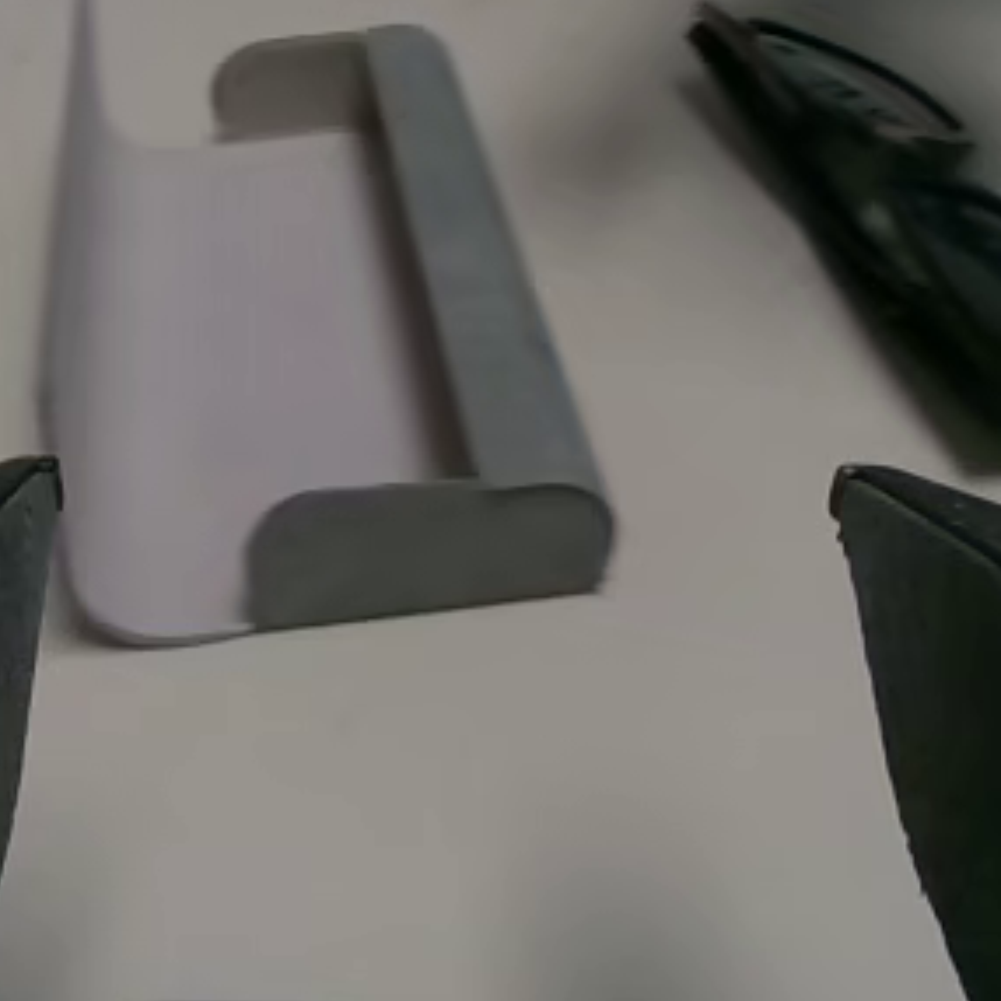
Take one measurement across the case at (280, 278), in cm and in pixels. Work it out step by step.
Actual size ≈ 9.6 cm
Edges: (45, 309), (517, 248)
Size in the image = √((517 − 45)² + (309 − 248)²) = 476 px
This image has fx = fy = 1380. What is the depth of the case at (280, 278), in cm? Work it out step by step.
Depth = focal length × actual size / size in the image = 1380 × 9.6 / 476 = 27.8 cm
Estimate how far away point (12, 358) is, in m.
0.277
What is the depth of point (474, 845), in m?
0.186
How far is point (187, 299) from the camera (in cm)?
28.6
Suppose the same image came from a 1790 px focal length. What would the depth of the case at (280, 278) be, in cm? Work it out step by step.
Depth = focal length × actual size / size in the image = 1790 × 9.6 / 476 = 36.1 cm
